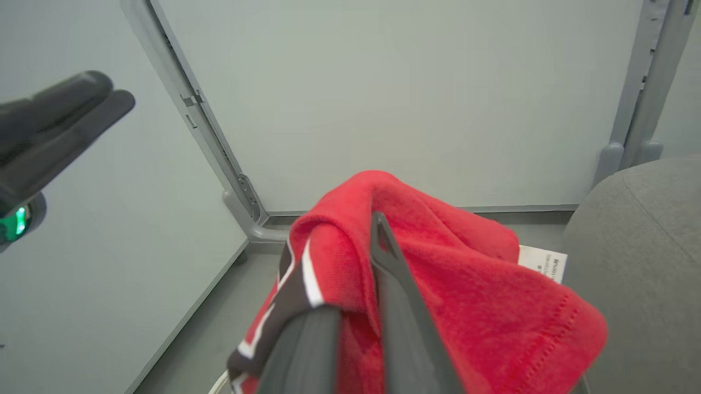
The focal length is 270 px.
Which is farther out, the spot at (243, 271) or the spot at (160, 169)? Answer in a sentence. Of the spot at (243, 271) and the spot at (160, 169), the one farther from the camera is the spot at (243, 271).
Is the separation between the spot at (188, 288) and the camera under 0.4 m? nope
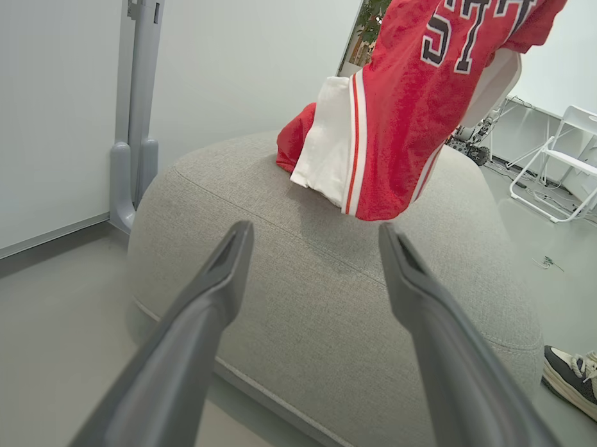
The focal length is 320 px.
Which is farther out, the jersey at (409, 109) or the wall post at (133, 123)? Answer in a sentence. Of the jersey at (409, 109) and the wall post at (133, 123), the one farther from the camera is the wall post.
Is the separation between the seat at (313, 295) and the camera under 0.47 m? yep
